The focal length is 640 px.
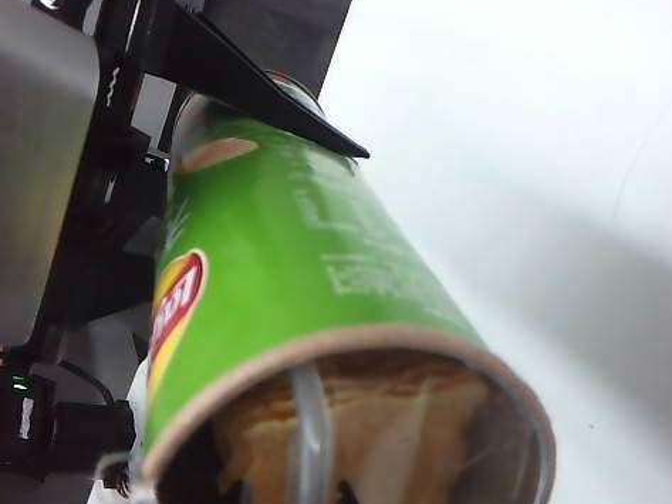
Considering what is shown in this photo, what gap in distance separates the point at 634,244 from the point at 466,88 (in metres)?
0.162

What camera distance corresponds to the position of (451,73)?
416mm

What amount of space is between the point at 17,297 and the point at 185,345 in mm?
61

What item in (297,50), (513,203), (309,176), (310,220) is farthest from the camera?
(297,50)

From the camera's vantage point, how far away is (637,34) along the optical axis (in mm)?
297

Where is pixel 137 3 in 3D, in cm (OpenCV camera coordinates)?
(-6.0, -7.5, 19.5)

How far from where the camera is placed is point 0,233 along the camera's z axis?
143mm

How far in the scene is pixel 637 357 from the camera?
26.8 centimetres

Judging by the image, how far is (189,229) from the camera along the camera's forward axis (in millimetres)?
152

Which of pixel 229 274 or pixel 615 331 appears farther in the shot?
pixel 615 331

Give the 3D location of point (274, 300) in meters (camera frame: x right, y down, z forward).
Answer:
(-0.010, 0.008, 0.111)

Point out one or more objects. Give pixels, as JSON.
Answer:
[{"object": "chips", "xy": [377, 445]}, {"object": "transparent container", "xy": [314, 469]}]

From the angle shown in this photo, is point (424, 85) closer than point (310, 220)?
No

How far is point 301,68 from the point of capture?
1.995 meters

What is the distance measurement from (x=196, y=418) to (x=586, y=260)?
0.244 m

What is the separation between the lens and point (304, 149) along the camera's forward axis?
192 millimetres

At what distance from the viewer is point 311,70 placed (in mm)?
1933

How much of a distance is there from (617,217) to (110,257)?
0.215 m
